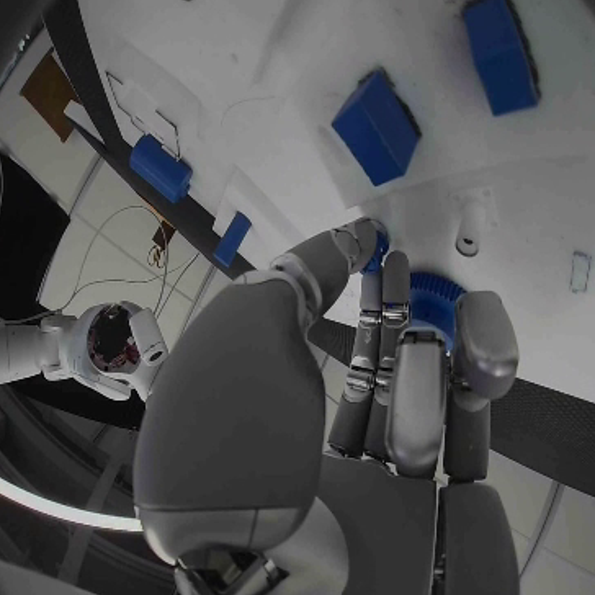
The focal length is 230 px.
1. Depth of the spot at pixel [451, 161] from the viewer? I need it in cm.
around 5.3 centimeters
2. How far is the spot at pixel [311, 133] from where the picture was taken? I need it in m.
around 0.084 meters
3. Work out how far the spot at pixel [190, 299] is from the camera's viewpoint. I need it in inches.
around 63.9 inches
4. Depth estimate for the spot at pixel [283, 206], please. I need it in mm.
around 154 millimeters
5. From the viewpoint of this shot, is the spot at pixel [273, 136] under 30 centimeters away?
yes
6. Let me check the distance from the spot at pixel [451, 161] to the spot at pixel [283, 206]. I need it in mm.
around 116 millimeters
